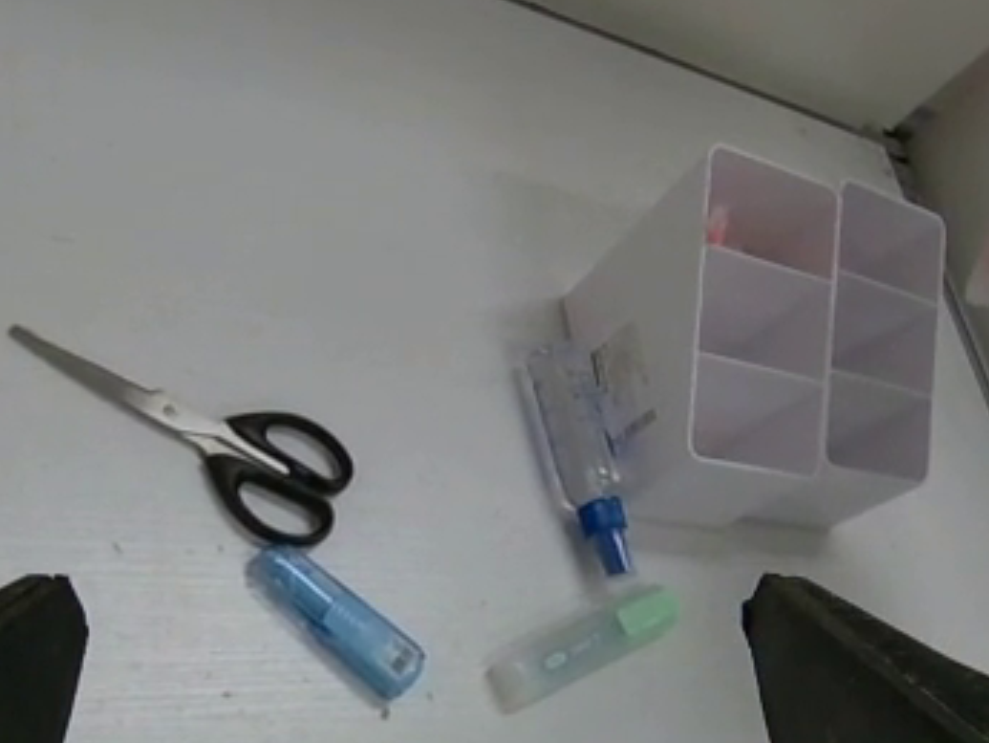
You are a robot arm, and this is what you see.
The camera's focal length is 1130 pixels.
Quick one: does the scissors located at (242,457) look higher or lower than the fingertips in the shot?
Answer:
Higher.
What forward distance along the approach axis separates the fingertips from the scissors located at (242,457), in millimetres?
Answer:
231
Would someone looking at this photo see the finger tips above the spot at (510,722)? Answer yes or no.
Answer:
Yes.
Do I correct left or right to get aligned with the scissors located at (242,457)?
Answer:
left
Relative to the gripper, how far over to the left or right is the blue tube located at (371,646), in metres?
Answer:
left 0.030
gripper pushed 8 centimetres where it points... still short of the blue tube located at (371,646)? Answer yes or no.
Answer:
Yes.
